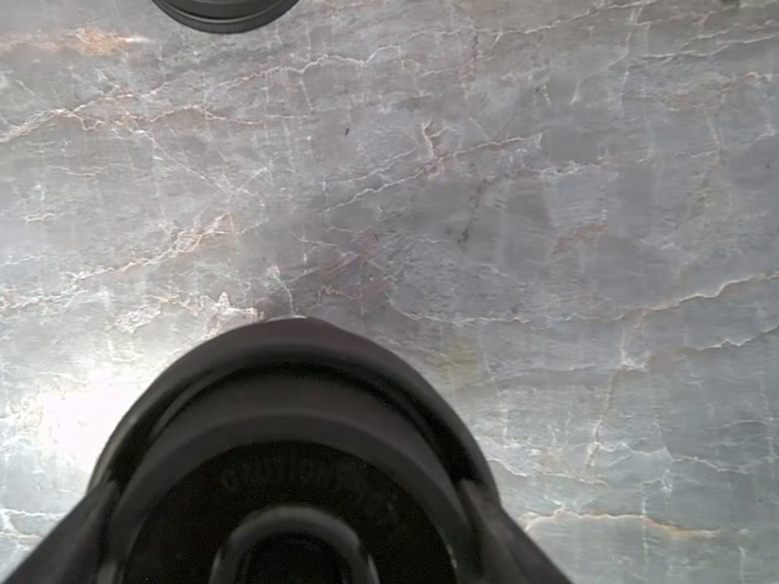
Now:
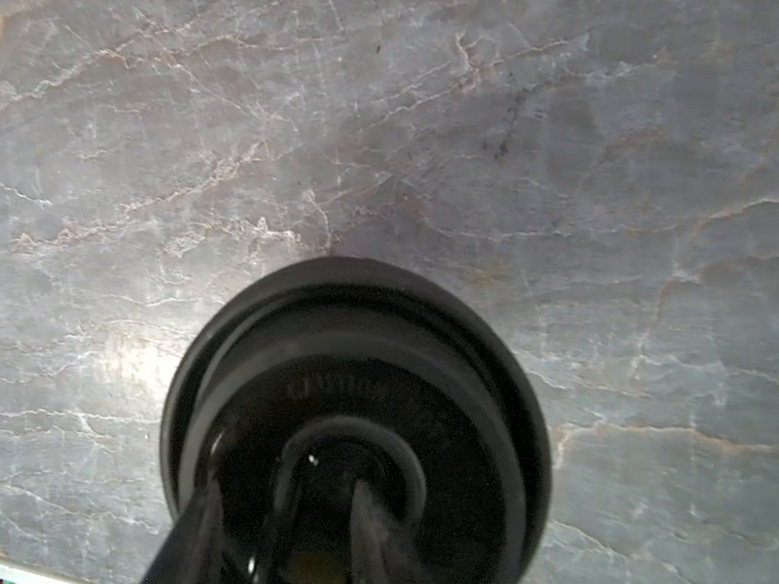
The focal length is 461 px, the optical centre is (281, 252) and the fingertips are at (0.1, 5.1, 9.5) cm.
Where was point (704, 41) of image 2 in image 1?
[640, 148]
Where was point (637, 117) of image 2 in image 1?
[586, 212]
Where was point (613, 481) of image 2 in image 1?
[573, 572]
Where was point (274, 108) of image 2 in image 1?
[241, 181]
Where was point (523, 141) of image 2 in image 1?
[484, 229]
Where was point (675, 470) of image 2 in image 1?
[629, 558]
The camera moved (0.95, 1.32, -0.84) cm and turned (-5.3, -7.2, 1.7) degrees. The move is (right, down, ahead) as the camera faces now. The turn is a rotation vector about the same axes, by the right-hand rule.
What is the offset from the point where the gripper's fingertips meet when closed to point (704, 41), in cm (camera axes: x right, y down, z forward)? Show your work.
Match in image 1: (640, 148)
Lens distortion: small
With the camera's turn undone = (640, 148) rotated by (5.3, 7.2, -1.7) degrees = (752, 73)
Shift in x = 752 - 704 = 48 px
Pixels from centre = 752 - 281 = 471 px
Depth = (focal length * move right - pixels from centre * move ahead) / shift = (461 * 0.95 - 471 * (-0.84)) / 48 = (437.95 - (-395.64)) / 48 = 833.59 / 48 = 17.4 cm
Right of the camera ≈ 16.0 cm
Down from the camera ≈ -7.4 cm
From the fingertips = (right, down, depth) - fingertips = (16.0, -7.4, 17.4) - (0.1, 5.1, 9.5) = (15.9, -12.5, 7.9) cm
Is that point where the fingertips would close? no
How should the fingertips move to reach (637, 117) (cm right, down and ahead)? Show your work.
Match in image 1: (586, 212)
Lens distortion: small
With the camera's turn undone = (586, 212) rotated by (5.3, 7.2, -1.7) degrees = (681, 151)
Shift in x = 681 - 637 = 44 px
Pixels from centre = 681 - 281 = 400 px
Depth = (focal length * move right - pixels from centre * move ahead) / shift = (461 * 0.95 - 400 * (-0.84)) / 44 = (437.95 - (-336)) / 44 = 773.95 / 44 = 17.6 cm
Right of the camera ≈ 13.6 cm
Down from the camera ≈ -4.8 cm
From the fingertips = (right, down, depth) - fingertips = (13.6, -4.8, 17.6) - (0.1, 5.1, 9.5) = (13.5, -9.9, 8.1) cm
Is that point where the fingertips would close? no
